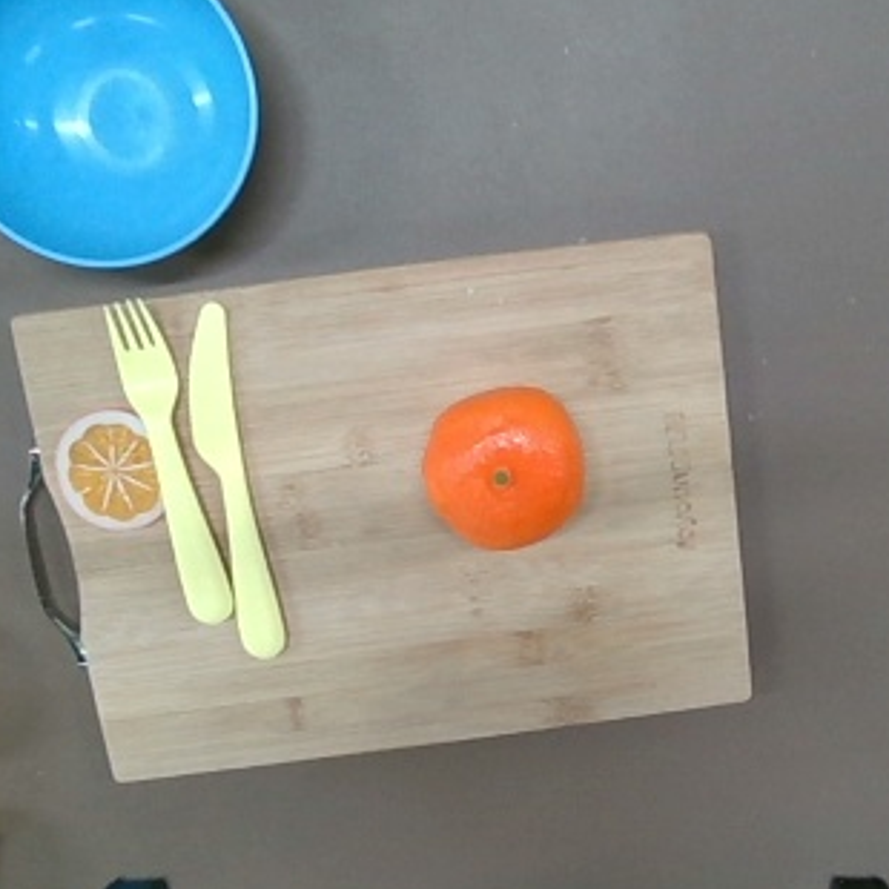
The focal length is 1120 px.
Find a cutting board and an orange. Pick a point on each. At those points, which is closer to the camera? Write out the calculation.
Cutting board: at (428, 640), depth ≈ 55.4 cm
Orange: at (503, 454), depth ≈ 48.1 cm
Depths: 48.1 < 55.4
Closer to the camera: orange
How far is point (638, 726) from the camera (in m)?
0.582
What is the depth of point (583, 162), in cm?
52.5
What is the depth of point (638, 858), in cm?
59.7
